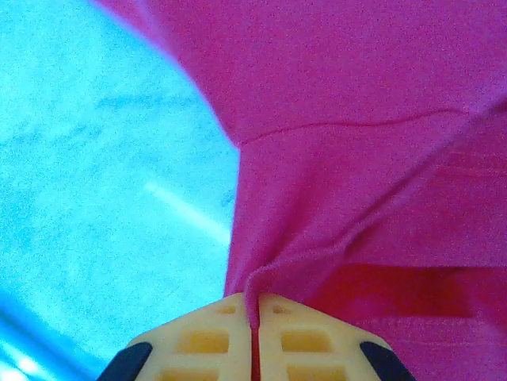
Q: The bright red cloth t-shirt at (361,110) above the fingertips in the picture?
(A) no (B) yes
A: B
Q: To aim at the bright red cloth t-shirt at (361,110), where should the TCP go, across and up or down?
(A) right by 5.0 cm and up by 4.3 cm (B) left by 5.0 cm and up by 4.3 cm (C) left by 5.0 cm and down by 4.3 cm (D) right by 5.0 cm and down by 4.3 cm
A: A
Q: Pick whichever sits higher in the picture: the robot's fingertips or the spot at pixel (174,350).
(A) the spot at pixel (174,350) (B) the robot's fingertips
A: B
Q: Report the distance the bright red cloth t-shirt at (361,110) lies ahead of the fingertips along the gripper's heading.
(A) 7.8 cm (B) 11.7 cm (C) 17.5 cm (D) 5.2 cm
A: A
